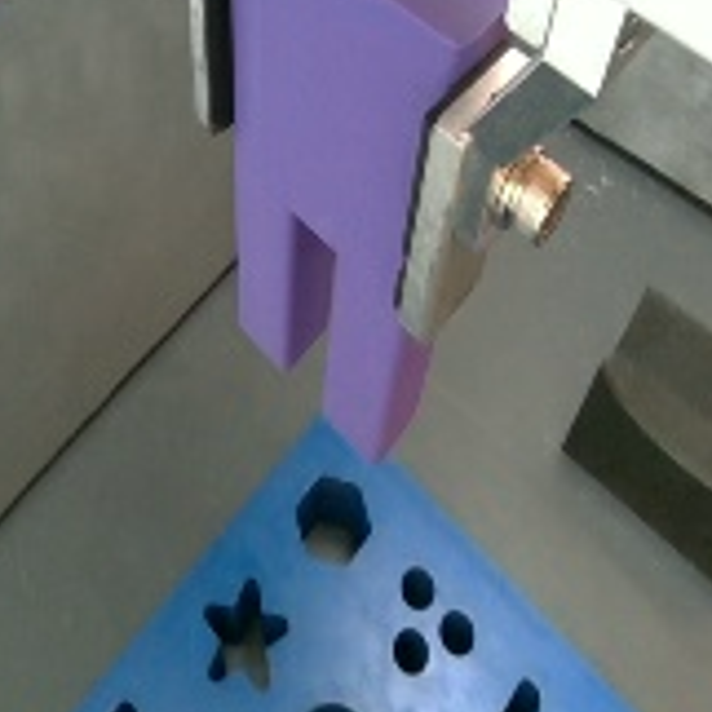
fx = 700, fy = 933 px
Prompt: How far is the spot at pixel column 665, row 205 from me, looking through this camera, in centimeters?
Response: 59.6 centimeters

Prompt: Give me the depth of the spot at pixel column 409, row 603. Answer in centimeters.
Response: 41.9 centimeters

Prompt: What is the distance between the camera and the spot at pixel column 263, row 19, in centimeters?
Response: 13.5 centimeters

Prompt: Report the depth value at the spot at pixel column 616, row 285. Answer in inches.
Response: 21.9 inches

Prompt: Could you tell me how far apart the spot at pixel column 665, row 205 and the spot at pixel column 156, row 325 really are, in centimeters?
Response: 41.9 centimeters

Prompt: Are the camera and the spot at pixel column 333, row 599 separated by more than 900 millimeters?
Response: No

